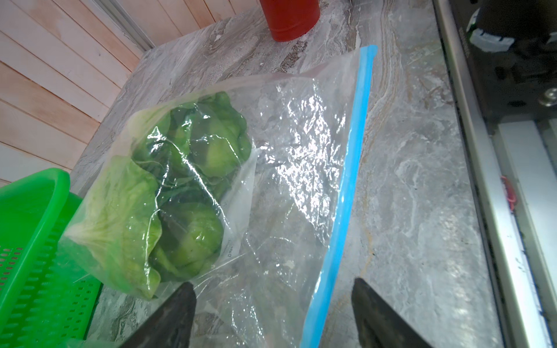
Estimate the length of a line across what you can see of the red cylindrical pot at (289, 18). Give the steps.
Physical size ≈ 8.5 cm
Edge pixels: (266, 21), (317, 21)
Apparent size = 317 − 266 = 51 px
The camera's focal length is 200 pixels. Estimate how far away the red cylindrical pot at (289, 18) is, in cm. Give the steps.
Distance = focal length × physical size / apparent size = 200 × 8.5 / 51 = 33.3 cm
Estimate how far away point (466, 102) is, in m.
0.186
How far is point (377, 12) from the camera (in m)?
0.282
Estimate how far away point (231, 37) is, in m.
0.420
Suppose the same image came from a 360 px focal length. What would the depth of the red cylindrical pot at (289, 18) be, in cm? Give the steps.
Distance = focal length × physical size / apparent size = 360 × 8.5 / 51 = 60.0 cm
